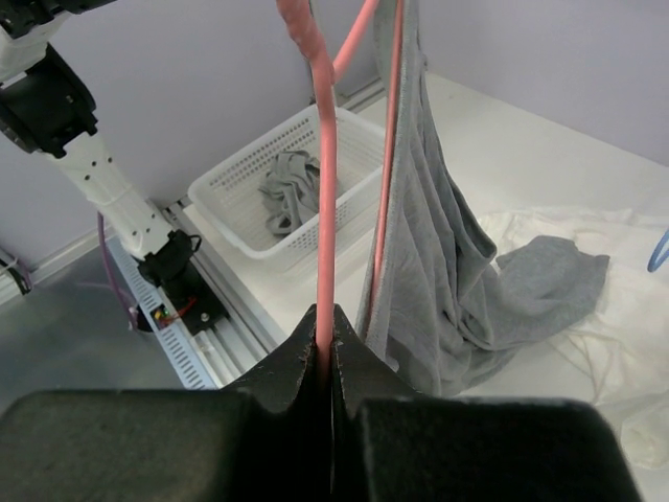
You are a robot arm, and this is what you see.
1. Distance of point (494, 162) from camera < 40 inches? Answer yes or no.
Yes.
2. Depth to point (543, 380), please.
About 54.1 centimeters from the camera.
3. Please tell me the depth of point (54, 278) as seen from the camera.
It's 82.2 centimeters away.
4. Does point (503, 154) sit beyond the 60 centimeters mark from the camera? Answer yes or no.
Yes.
